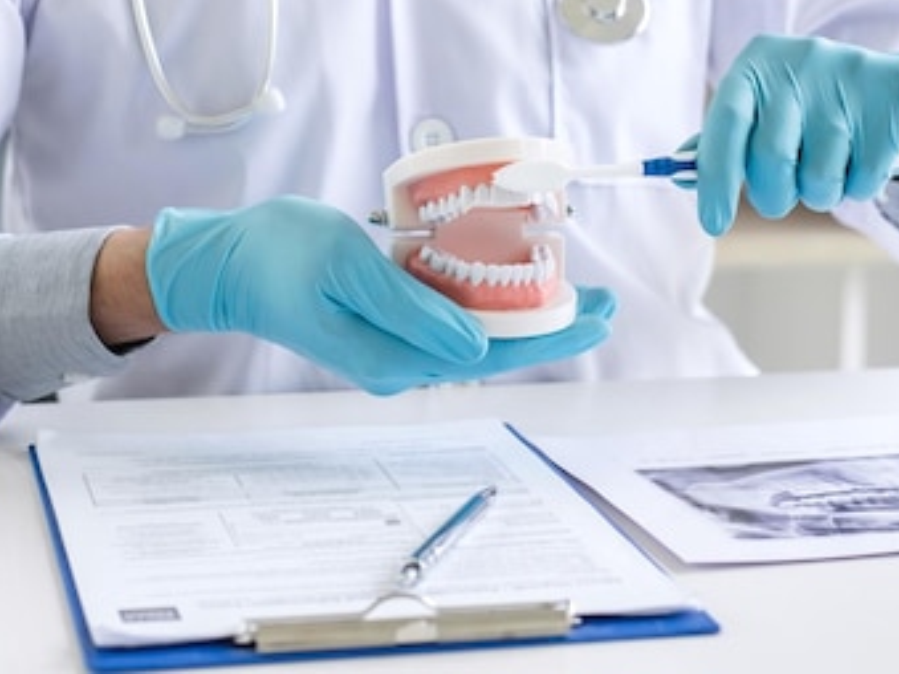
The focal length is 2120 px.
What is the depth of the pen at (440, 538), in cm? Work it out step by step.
Edges: (493, 486), (399, 587)
Physical span across the line of sight ≈ 6.2 cm
Apparent span = √((493 − 399)² + (587 − 486)²) = 138 px
Depth = focal length × physical span / apparent span = 2120 × 6.2 / 138 = 95.2 cm
